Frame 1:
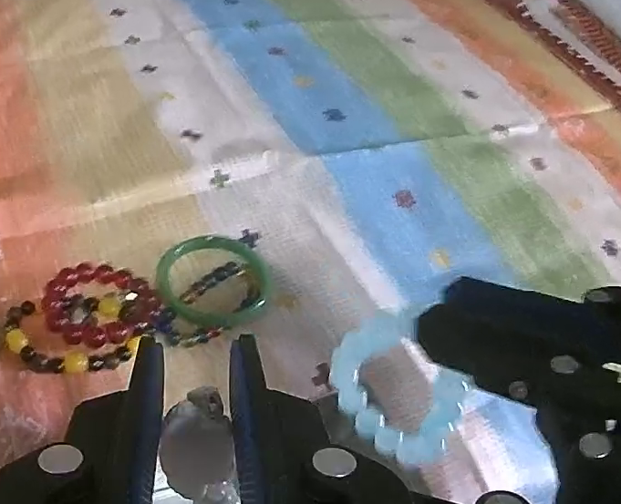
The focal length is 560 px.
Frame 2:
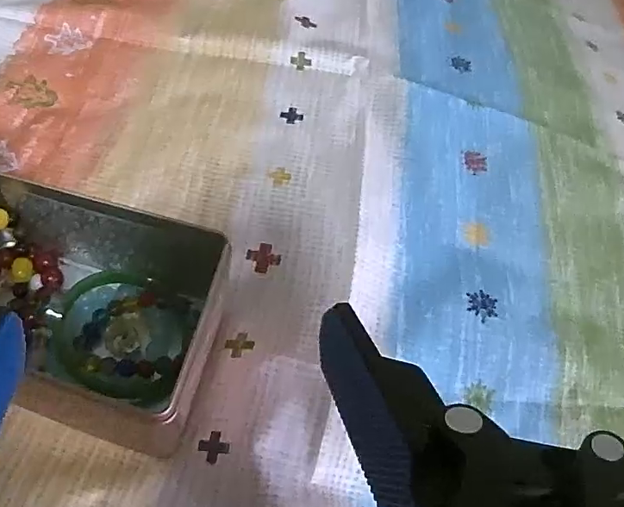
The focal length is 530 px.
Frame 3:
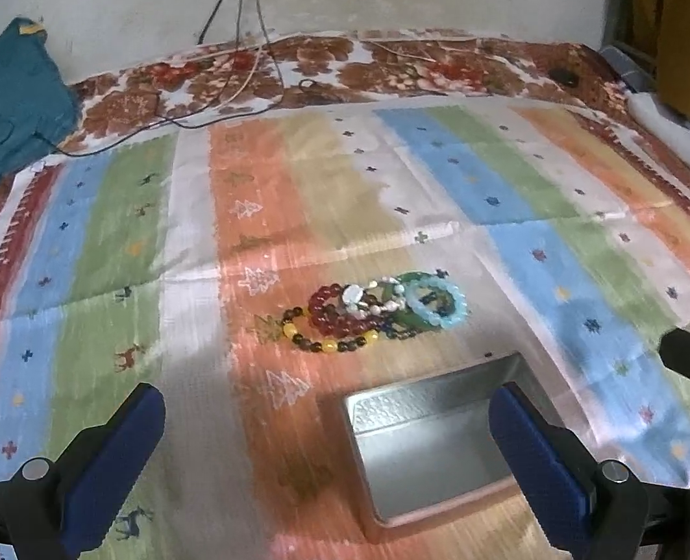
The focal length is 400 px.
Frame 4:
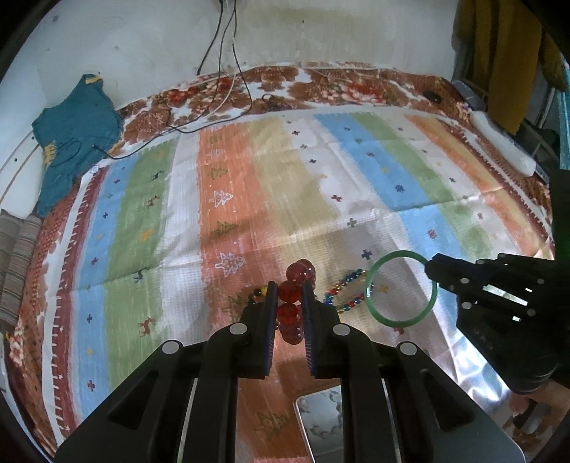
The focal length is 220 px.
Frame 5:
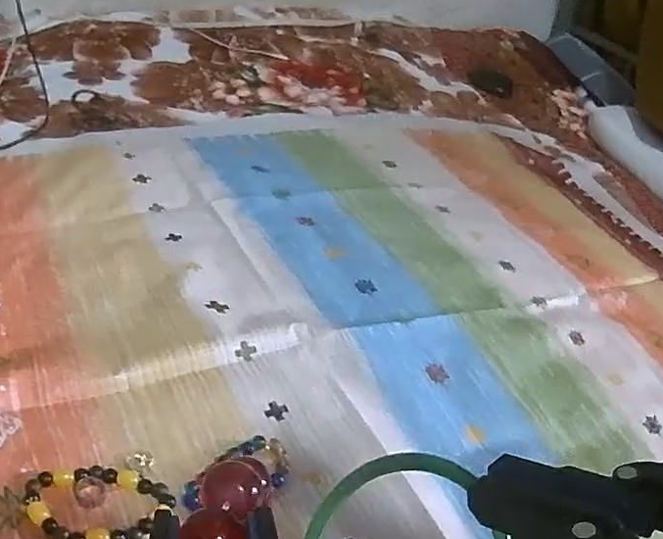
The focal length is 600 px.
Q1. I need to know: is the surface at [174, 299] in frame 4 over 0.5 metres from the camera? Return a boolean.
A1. False

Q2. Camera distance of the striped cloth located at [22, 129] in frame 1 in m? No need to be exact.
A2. 0.41 metres

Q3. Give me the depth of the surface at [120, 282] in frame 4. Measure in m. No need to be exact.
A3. 0.26 metres

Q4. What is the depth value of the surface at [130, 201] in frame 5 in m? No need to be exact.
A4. 0.59 metres

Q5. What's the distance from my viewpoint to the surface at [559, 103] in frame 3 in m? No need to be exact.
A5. 0.86 metres

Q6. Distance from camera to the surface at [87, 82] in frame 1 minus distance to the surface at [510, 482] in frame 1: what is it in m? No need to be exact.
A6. 0.16 metres

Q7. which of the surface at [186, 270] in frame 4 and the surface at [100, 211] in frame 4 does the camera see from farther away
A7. The surface at [100, 211] in frame 4

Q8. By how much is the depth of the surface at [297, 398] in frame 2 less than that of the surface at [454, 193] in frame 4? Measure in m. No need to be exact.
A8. 0.13 metres

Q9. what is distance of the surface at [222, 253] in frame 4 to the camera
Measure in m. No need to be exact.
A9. 0.30 metres

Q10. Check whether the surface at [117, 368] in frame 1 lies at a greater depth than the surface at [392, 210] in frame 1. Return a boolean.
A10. False

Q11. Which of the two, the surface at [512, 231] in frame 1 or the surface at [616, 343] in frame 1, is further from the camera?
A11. The surface at [512, 231] in frame 1

